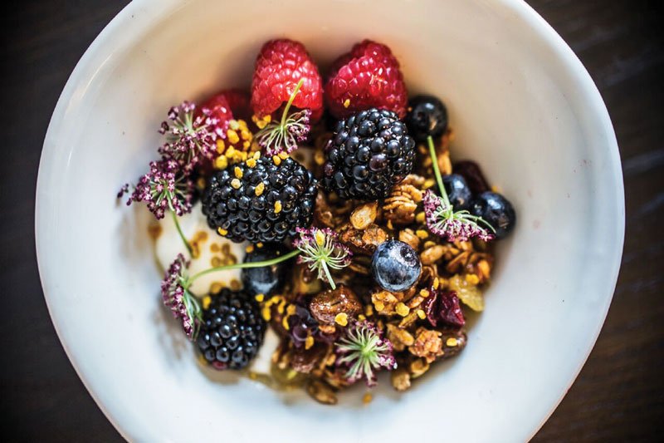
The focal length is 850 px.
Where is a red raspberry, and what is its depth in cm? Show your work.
Position in the image: (366, 81)
Endpoints: (325, 89), (402, 76)
Size in the image = √((402 − 325)² + (89 − 76)²) = 78 px
True size ≈ 2.0 cm
Distance from the camera = focal length × true size / size in the image = 850 × 2.0 / 78 = 21.8 cm
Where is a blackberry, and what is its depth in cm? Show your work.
Position in the image: (260, 199)
Endpoints: (202, 209), (316, 190)
Size in the image = √((316 − 202)² + (209 − 190)²) = 116 px
True size ≈ 2.9 cm
Distance from the camera = focal length × true size / size in the image = 850 × 2.9 / 116 = 21.2 cm
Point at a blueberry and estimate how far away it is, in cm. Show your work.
Position in the image: (396, 266)
Endpoints: (386, 241), (405, 289)
Size in the image = √((405 − 386)² + (289 − 241)²) = 52 px
True size ≈ 1.3 cm
Distance from the camera = focal length × true size / size in the image = 850 × 1.3 / 52 = 21.2 cm
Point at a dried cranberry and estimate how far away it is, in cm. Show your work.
Position in the image: (443, 308)
Endpoints: (426, 298), (465, 322)
Size in the image = √((465 − 426)² + (322 − 298)²) = 46 px
True size ≈ 1.2 cm
Distance from the camera = focal length × true size / size in the image = 850 × 1.2 / 46 = 22.2 cm
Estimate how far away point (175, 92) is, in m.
0.225
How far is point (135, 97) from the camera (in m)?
0.218
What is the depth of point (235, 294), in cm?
23.1
